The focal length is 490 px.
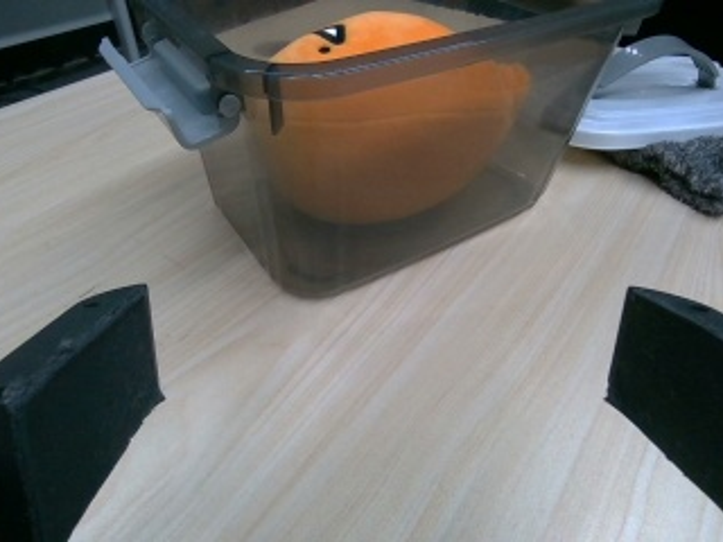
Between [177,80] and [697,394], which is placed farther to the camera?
[177,80]

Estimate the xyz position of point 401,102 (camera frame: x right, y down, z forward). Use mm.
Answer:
(15, -67, 195)

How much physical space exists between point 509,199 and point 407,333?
111mm

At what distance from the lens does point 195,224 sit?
29.9 centimetres

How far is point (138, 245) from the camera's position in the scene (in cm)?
28.3

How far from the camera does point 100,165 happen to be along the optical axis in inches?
13.51

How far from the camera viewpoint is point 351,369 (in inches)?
8.94

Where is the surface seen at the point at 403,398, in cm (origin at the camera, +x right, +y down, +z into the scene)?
(1.8, 5.6, 21.7)

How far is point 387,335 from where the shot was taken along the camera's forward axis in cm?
24.3

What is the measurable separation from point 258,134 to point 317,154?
2.4 cm

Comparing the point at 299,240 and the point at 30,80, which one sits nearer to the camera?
the point at 299,240

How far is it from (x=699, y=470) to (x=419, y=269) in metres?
0.212

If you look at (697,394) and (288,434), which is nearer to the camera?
(697,394)

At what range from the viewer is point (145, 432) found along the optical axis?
7.83 inches

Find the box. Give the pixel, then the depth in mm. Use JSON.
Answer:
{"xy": [425, 59], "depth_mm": 176}

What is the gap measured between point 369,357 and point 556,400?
85 millimetres

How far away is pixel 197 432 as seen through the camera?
0.200 metres

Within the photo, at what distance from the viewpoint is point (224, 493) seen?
0.600ft
